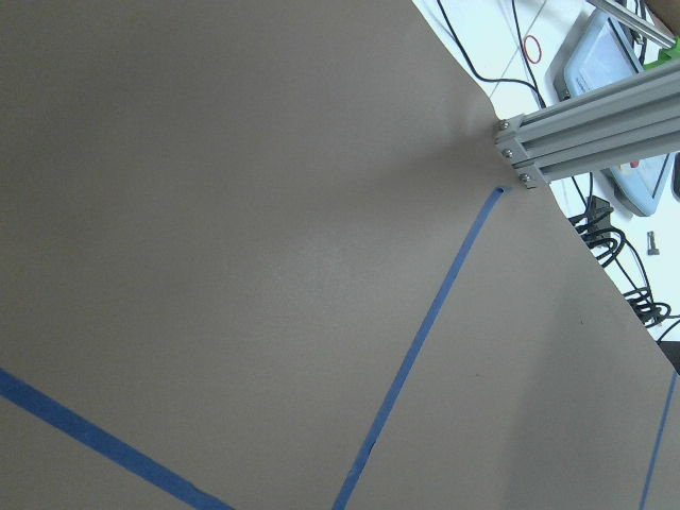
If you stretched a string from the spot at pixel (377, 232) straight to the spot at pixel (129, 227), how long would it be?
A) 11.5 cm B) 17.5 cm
B
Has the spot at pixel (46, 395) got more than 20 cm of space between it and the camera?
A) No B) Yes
B
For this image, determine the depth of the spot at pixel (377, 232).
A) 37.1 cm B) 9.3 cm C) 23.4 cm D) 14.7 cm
A
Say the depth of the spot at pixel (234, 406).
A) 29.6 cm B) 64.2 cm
A
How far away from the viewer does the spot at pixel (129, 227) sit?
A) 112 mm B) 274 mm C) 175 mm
B
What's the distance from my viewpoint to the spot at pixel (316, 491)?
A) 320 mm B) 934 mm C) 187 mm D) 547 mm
A
